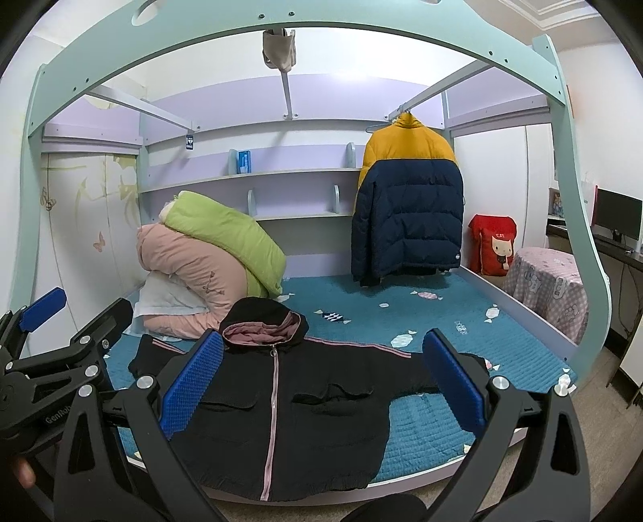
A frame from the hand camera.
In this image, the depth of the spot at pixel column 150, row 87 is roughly 1.1 m.
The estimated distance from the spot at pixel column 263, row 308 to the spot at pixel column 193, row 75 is 1.5 m.
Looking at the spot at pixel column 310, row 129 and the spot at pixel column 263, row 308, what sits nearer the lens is the spot at pixel column 263, row 308.
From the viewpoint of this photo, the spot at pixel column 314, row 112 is 1.3 m away.
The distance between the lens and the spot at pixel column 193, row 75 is 1.1 m.
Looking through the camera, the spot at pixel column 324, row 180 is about 1.4 m away.
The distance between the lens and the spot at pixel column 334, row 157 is 1.4 m.
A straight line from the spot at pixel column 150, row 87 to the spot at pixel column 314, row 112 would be 1.2 m long.
